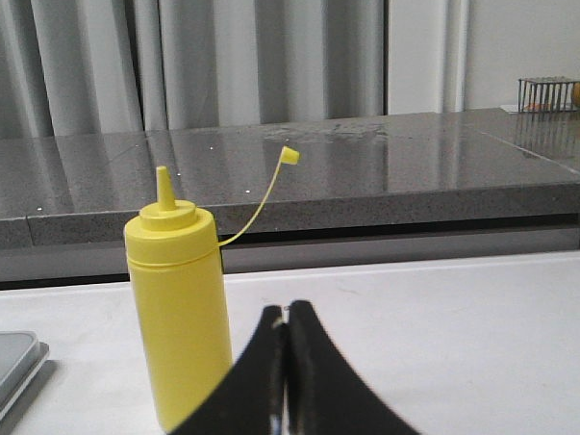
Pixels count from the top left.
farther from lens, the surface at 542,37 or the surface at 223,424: The surface at 542,37
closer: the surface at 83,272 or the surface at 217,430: The surface at 217,430
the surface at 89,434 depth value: 38.1 cm
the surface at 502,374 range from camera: 41.4 cm
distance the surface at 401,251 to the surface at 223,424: 56.9 cm
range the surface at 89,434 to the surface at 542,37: 122.8 cm
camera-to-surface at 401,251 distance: 61.4 cm
